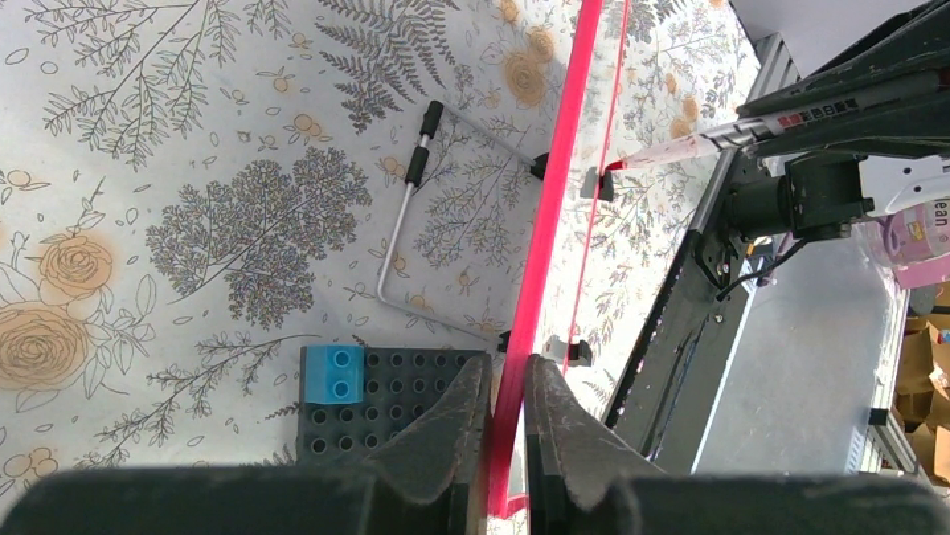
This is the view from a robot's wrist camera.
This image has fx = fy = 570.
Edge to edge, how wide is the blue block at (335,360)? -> 3.3 cm
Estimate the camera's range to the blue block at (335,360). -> 31.4 cm
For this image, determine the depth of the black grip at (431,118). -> 39.7 cm
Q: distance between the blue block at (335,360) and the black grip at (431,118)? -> 18.5 cm
